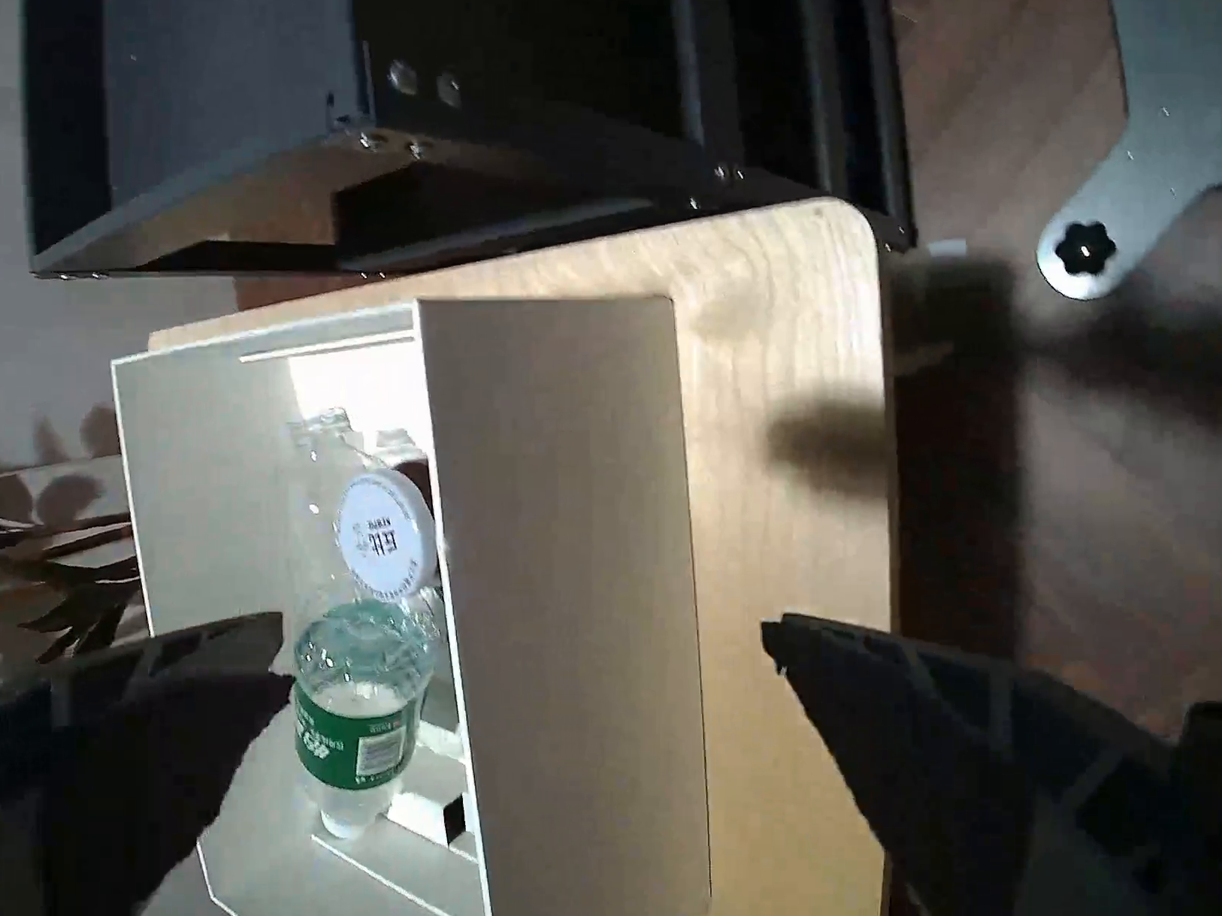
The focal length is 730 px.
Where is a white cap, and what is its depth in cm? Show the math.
Location: (386, 531)
Endpoints: (360, 475), (413, 592)
Apparent span = √((413 − 360)² + (592 − 475)²) = 128 px
Real span ≈ 5.3 cm
Depth = focal length × real span / apparent span = 730 × 5.3 / 128 = 30.2 cm
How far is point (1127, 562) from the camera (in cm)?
78.5
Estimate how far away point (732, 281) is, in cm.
29.0
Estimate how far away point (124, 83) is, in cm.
45.4
